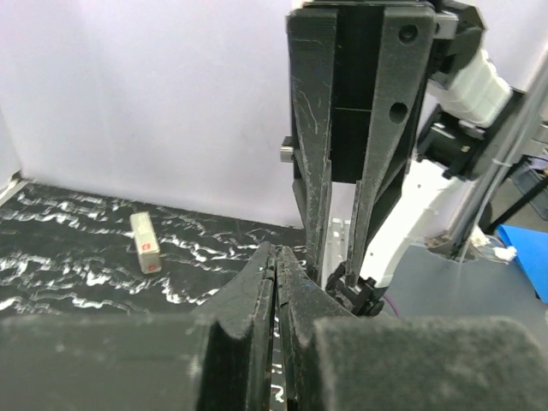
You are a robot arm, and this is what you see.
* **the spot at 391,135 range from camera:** 166 millimeters
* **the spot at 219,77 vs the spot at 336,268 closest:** the spot at 336,268
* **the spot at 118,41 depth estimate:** 683 millimeters
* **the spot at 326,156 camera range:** 174 millimeters
